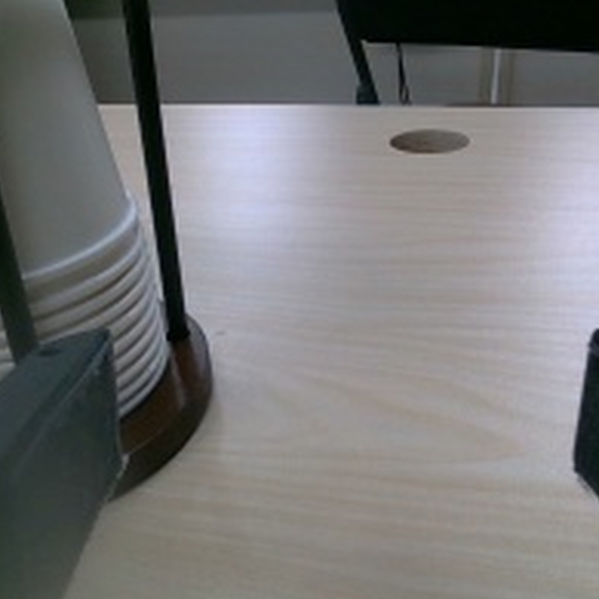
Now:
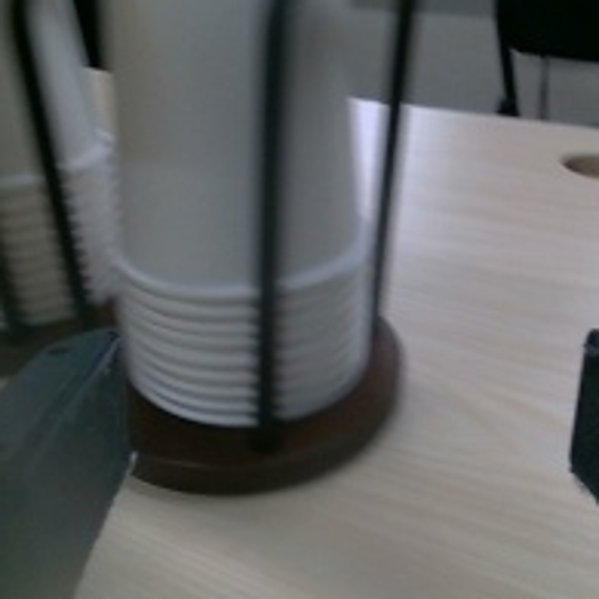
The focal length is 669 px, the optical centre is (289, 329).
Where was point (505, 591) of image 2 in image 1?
[303, 574]
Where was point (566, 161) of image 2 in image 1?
[392, 140]
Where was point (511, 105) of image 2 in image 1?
[371, 95]
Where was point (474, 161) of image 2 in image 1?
[305, 151]
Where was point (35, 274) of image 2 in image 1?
out of view
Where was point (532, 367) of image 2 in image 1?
[346, 345]
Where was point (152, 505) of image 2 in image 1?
out of view
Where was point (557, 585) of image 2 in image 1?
[355, 558]
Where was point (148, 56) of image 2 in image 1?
out of view
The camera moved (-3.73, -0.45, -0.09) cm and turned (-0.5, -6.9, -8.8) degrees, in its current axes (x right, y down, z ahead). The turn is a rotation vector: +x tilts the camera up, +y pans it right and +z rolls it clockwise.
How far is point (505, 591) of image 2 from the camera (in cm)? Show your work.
Match in image 1: (303, 574)
Lens distortion: small
With the camera's turn undone = (303, 574) rotated by (0.5, 6.9, 8.8) degrees = (346, 574)
Disparity in x = 346 − 505 = -159 px
Pixels from centre = 346 − 289 = 57 px
Depth = (focal length × move right − pixels from centre × move ahead) ÷ disparity = (669 × (-3.73) − 57 × (-0.09)) ÷ (-159) = (-2495.37 − (-5.13)) ÷ (-159) = -2490.24 ÷ (-159) = 15.7 cm
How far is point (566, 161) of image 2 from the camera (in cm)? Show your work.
Match in image 1: (392, 140)
Lens distortion: small
With the camera's turn undone = (392, 140) rotated by (0.5, 6.9, 8.8) degrees = (506, 153)
Disparity in x = 506 − 566 = -60 px
Pixels from centre = 506 − 289 = 217 px
Depth = (focal length × move right − pixels from centre × move ahead) ÷ disparity = (669 × (-3.73) − 217 × (-0.09)) ÷ (-60) = (-2495.37 − (-19.53)) ÷ (-60) = -2475.84 ÷ (-60) = 41.3 cm
